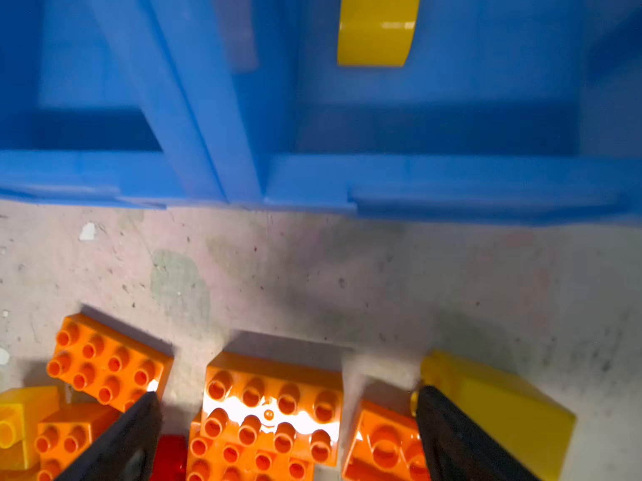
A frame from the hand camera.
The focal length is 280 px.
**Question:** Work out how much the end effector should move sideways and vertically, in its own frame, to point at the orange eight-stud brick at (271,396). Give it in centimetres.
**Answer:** Shift 0.6 cm left and 3.1 cm down.

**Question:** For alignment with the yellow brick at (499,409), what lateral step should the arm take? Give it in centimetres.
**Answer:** Just about 8.0 cm right.

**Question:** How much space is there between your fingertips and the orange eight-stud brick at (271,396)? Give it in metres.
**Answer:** Distance is 0.039 m.

